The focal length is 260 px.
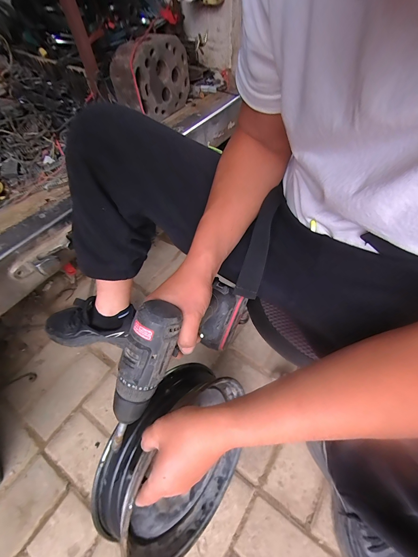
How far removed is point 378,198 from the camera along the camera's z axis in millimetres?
201

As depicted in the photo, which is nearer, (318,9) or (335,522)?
(318,9)

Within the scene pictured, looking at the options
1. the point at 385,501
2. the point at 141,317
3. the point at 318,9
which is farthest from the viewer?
the point at 385,501

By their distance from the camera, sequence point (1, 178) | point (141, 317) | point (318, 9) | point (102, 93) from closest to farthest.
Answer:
point (318, 9) < point (141, 317) < point (1, 178) < point (102, 93)

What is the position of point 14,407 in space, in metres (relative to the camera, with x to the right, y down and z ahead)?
(-0.441, 0.293, 0.582)

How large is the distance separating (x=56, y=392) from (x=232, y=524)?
45.9cm

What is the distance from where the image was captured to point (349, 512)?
1.336 ft

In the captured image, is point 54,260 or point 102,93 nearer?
point 54,260

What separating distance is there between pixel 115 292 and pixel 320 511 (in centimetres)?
57.3

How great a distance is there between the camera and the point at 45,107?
612 mm

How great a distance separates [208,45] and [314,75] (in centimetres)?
80.3

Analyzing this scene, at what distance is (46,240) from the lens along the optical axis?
1.623ft

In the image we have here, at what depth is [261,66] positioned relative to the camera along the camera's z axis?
24.6 centimetres

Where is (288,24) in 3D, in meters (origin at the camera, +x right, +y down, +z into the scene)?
(0.062, -0.198, 0.200)

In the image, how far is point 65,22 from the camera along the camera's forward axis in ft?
2.73

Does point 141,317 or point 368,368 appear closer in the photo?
point 368,368

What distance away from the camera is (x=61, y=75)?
26.66 inches

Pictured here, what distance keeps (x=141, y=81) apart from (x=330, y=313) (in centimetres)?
65.2

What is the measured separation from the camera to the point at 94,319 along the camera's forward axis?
23.43 inches

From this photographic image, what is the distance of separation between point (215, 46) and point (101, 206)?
0.72 meters

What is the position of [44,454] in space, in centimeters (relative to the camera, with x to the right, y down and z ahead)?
(-33.8, 36.1, 52.8)

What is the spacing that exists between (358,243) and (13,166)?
2.259ft

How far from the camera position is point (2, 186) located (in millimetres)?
536
